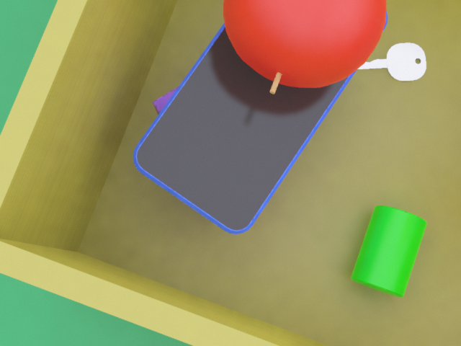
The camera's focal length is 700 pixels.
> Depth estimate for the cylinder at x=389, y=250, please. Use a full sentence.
From the lens, the cylinder at x=389, y=250 is about 40.7cm away.
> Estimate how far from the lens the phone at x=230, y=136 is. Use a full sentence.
The distance from the camera to the phone at x=230, y=136 is 36.8cm.
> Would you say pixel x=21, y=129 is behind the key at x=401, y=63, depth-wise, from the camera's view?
nope
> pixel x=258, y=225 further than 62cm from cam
nope
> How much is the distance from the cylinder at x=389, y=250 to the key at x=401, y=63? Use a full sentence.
Taking depth into account, the cylinder at x=389, y=250 and the key at x=401, y=63 are 12.8cm apart.
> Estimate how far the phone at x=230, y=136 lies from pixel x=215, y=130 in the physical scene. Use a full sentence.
The segment joining pixel x=215, y=130 and the phone at x=230, y=136 has a length of 0.9cm.
